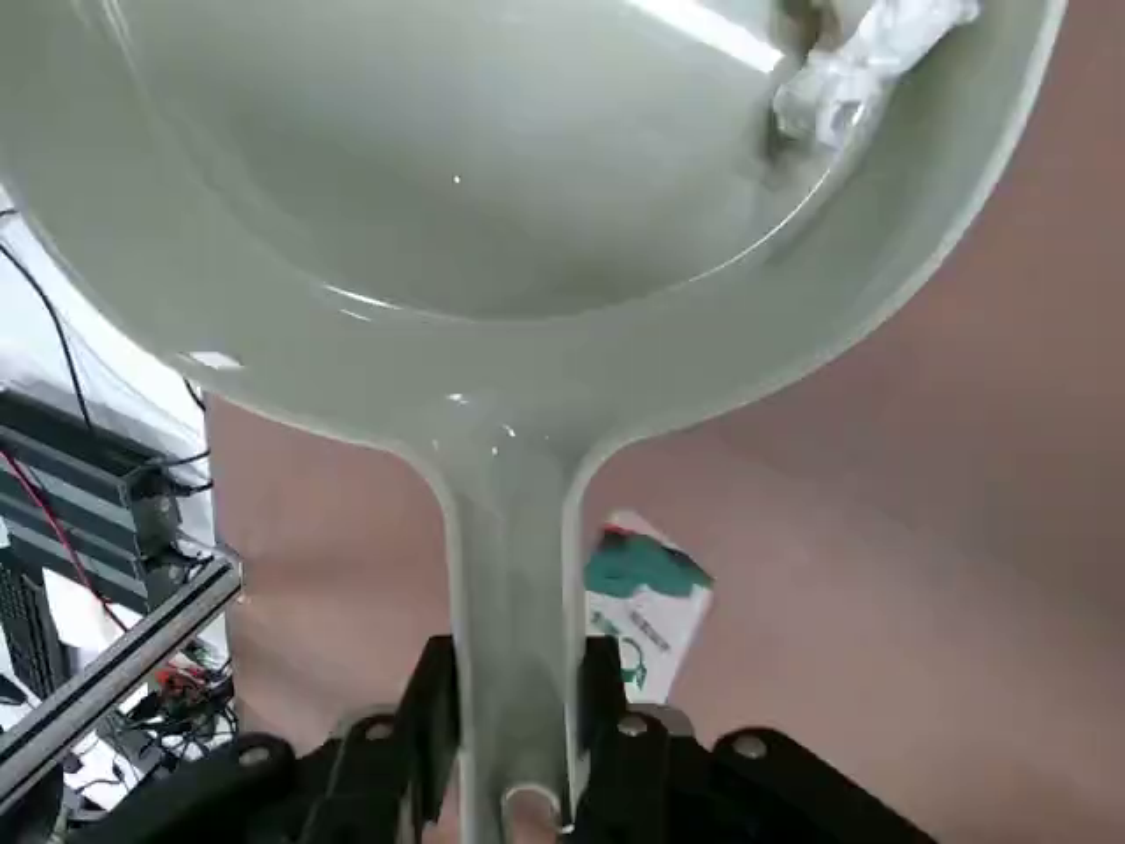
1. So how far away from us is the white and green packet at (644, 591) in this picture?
563 mm
